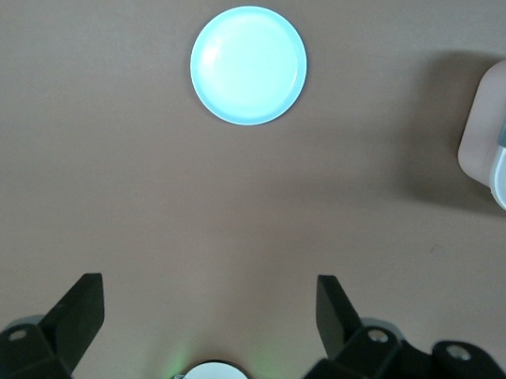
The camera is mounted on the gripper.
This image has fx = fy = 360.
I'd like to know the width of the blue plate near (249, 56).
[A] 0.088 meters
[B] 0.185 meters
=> B
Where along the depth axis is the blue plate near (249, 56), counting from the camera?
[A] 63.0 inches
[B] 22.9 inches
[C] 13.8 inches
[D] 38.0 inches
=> B
